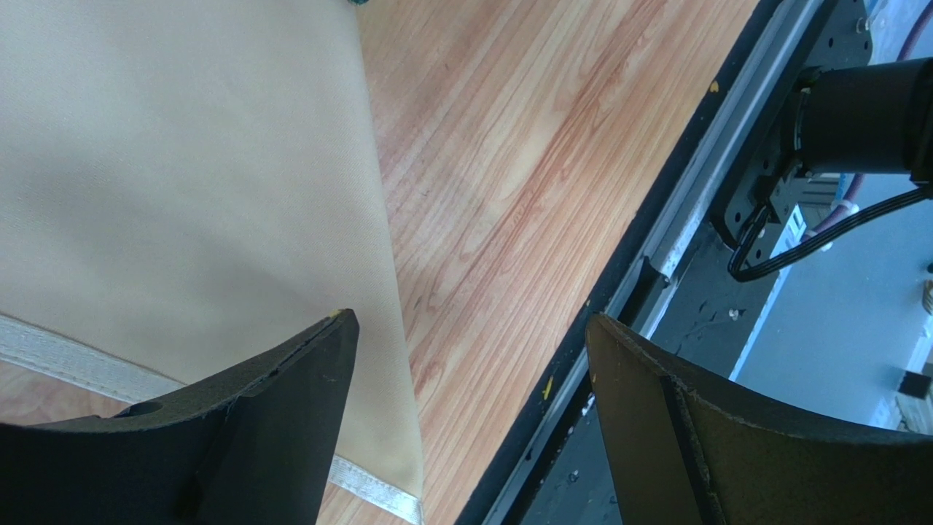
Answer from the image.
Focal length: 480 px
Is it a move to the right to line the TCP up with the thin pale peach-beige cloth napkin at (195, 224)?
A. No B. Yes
A. No
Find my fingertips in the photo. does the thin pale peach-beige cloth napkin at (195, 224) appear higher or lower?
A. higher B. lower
A. higher
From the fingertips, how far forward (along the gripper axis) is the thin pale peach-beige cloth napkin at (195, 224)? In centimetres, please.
1.6 centimeters.
